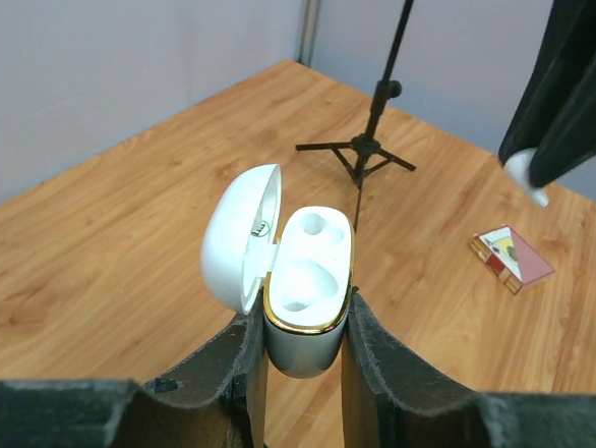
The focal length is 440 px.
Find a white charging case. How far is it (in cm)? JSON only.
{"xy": [302, 264], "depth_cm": 12.2}
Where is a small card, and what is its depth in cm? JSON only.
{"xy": [505, 254], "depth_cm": 57.0}
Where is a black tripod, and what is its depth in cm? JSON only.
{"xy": [362, 145], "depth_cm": 60.2}
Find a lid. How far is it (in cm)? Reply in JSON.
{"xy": [239, 246], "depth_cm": 10.6}
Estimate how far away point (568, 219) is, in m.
0.677
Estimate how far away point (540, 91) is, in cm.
18.7
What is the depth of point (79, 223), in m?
0.519
